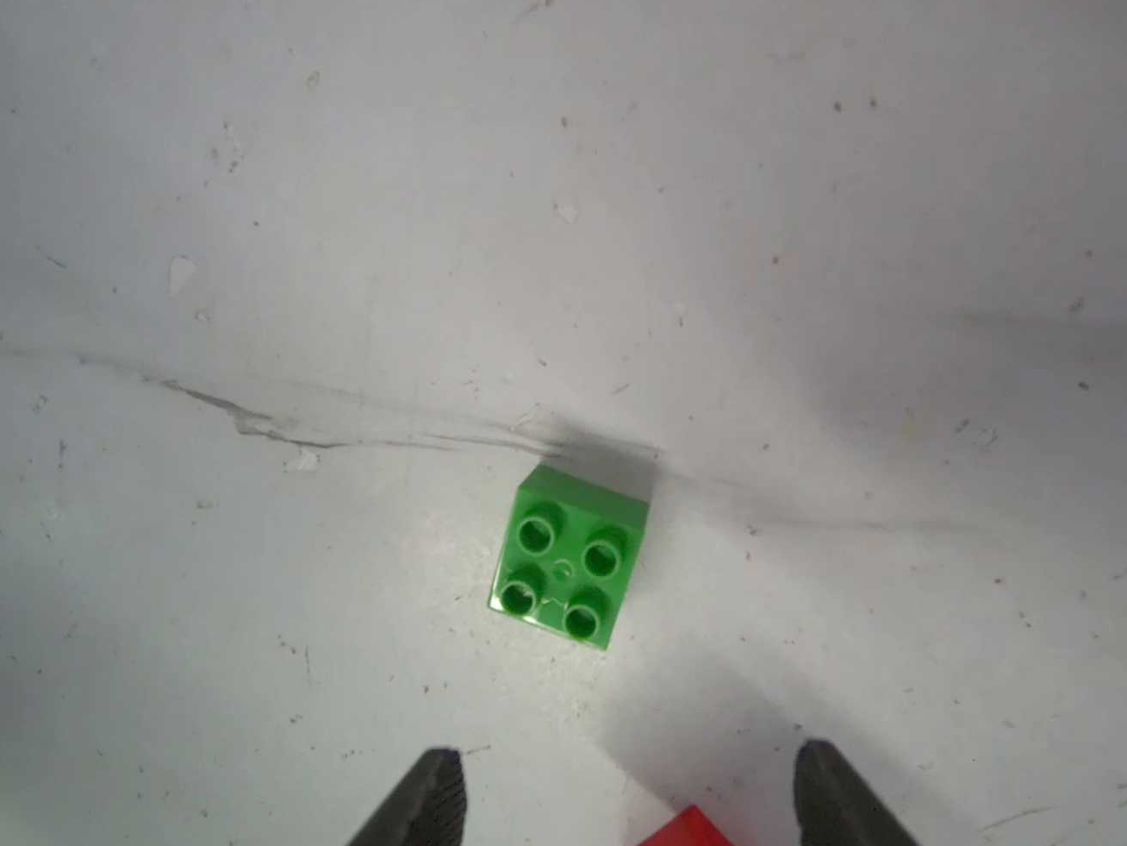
Operator: gripper aperture needed for the green brick? No need to be exact.
Robot: 3 centimeters
